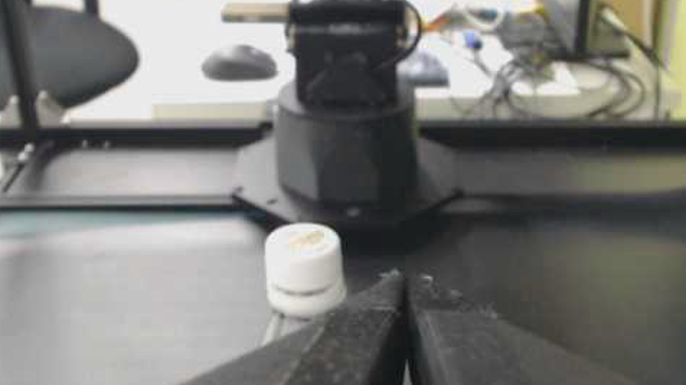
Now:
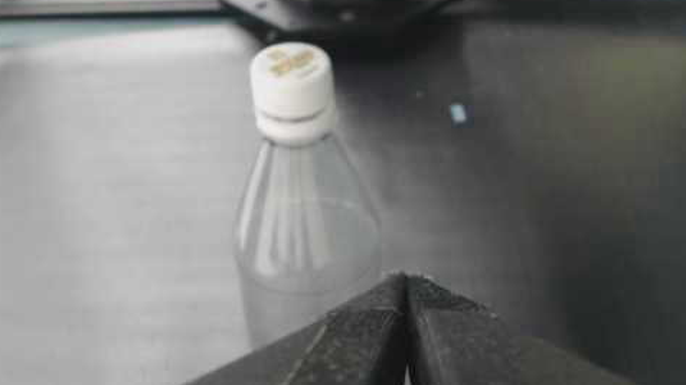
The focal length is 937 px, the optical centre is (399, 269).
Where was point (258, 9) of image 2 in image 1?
[269, 204]
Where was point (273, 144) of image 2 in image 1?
[283, 317]
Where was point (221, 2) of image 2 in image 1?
[234, 197]
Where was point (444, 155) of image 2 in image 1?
hidden
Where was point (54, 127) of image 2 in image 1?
[67, 309]
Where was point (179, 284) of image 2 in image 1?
out of view
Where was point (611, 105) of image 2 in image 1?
[605, 298]
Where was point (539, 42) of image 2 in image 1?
[535, 239]
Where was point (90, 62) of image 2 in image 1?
[106, 250]
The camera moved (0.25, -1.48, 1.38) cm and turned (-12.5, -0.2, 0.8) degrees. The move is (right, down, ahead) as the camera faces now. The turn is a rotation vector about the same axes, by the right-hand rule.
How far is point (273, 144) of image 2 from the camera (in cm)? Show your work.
Same point in image 1: (283, 317)
Lens distortion: small
With the camera's turn undone = (283, 317) rotated by (12.5, 0.2, -0.8) degrees = (284, 113)
Disparity in y = 113 - 144 = -31 px
Pixels from centre = 113 - 269 = -156 px
Depth = (focal length · move down - pixels from centre · move ahead) / disparity = (937 · (-1.48) - (-156) · 1.38) / (-31) = (-1386.76 - (-215.28)) / (-31) = -1171.48 / (-31) = 37.8 cm
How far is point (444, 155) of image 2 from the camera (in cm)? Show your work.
Same point in image 1: hidden, so can't triangulate
Depth by eye ≈ 62.3 cm
